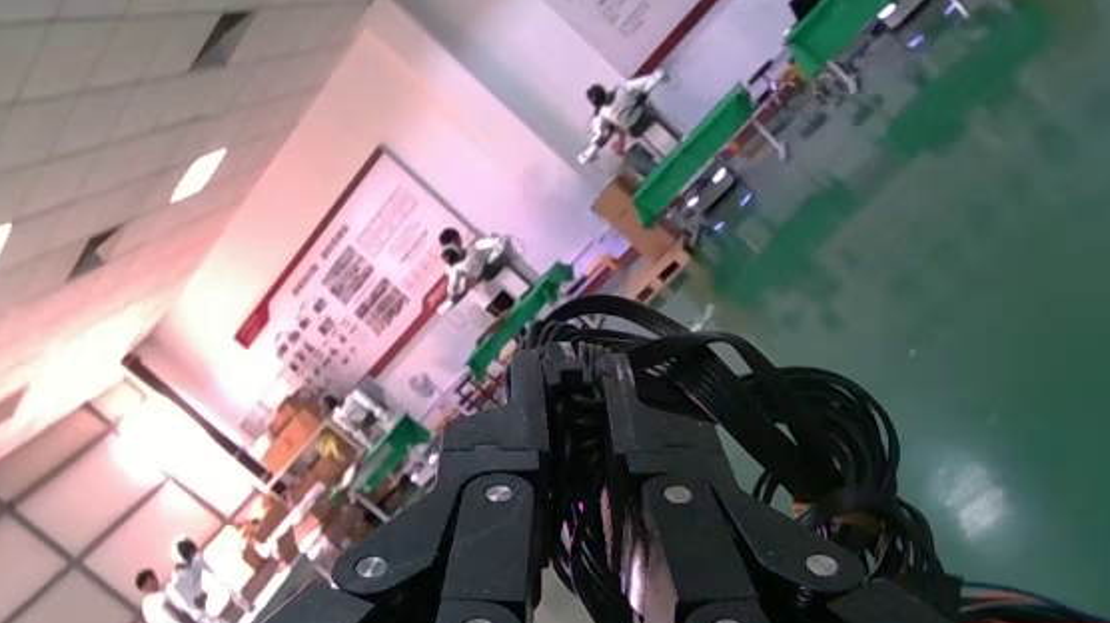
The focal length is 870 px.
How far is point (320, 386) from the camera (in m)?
6.903
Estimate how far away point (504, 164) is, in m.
6.064
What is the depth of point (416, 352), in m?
6.644
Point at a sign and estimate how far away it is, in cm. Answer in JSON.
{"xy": [340, 310], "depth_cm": 667.8}
